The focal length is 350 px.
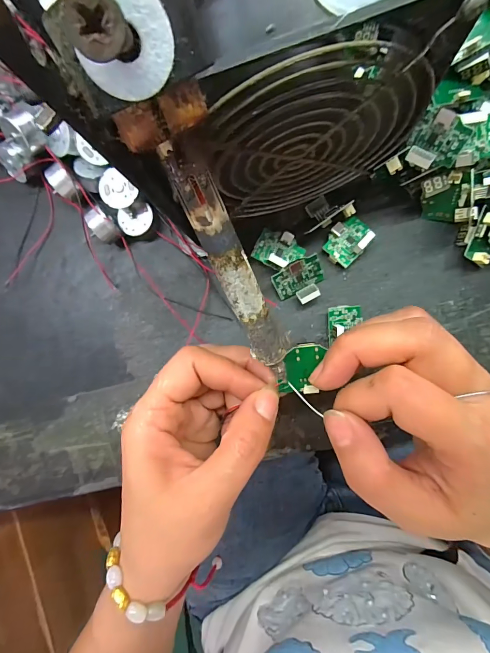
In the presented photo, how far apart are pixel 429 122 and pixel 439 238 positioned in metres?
0.07

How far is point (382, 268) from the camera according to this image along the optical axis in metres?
0.22

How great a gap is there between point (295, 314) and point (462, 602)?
263 millimetres

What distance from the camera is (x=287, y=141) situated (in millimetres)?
147

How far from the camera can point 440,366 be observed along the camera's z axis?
0.13 meters

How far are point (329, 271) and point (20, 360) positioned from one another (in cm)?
22.1

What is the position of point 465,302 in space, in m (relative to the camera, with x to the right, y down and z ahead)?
(0.137, -0.015, 0.216)

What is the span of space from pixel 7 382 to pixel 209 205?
8.86 inches

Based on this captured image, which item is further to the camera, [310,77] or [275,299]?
[275,299]

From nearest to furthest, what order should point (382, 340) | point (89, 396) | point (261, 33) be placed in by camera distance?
point (261, 33), point (382, 340), point (89, 396)

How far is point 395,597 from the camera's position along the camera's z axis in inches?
9.27

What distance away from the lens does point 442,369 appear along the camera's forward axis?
13.4cm

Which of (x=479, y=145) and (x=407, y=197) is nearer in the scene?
(x=479, y=145)

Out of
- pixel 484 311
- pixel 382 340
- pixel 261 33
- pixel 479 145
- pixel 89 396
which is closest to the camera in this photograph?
pixel 261 33

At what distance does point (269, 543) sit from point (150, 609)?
0.625 ft

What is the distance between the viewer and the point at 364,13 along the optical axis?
98 mm

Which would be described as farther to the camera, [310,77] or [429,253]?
[429,253]

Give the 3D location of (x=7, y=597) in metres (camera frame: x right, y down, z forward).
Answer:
(-0.308, 0.351, 0.451)

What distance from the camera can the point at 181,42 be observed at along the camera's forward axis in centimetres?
7.5

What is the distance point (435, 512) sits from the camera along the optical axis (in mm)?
142

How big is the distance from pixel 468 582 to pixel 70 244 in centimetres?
41.3

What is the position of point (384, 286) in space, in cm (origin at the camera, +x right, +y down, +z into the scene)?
(8.9, -2.5, 22.1)

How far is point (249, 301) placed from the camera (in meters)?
0.12
